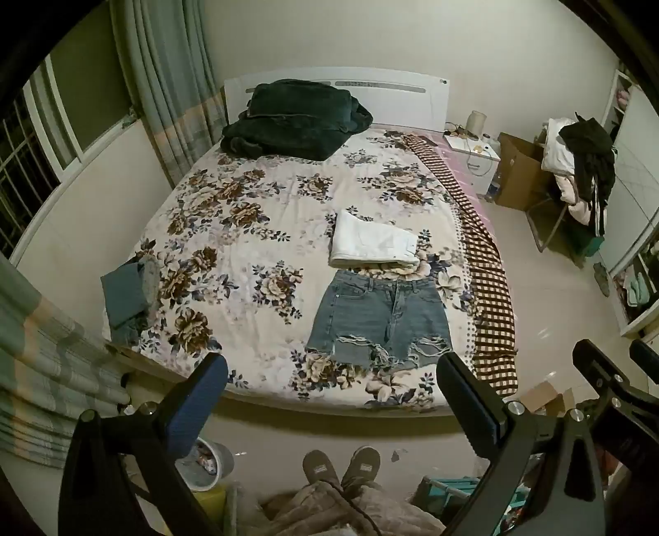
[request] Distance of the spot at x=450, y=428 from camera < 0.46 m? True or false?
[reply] false
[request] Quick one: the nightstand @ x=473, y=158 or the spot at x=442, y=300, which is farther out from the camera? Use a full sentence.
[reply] Of the spot at x=442, y=300 and the nightstand @ x=473, y=158, the more distant from the viewpoint is the nightstand @ x=473, y=158.
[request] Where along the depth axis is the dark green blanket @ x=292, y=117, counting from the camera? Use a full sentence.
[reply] The dark green blanket @ x=292, y=117 lies at roughly 1.45 m from the camera.
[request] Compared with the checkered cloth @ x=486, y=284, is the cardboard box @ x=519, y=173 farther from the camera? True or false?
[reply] true
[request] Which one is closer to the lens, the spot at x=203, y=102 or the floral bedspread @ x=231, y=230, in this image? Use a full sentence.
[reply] Depth-wise, of the spot at x=203, y=102 and the floral bedspread @ x=231, y=230, the nearer is the floral bedspread @ x=231, y=230.
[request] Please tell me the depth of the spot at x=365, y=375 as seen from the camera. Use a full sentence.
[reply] The distance between the lens and the spot at x=365, y=375 is 0.79 m.
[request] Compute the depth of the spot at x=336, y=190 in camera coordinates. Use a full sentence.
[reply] In camera coordinates, the spot at x=336, y=190 has a depth of 1.29 m.
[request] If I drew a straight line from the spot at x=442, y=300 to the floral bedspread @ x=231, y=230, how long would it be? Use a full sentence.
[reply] A string stretched from the spot at x=442, y=300 to the floral bedspread @ x=231, y=230 would measure 0.99 m.
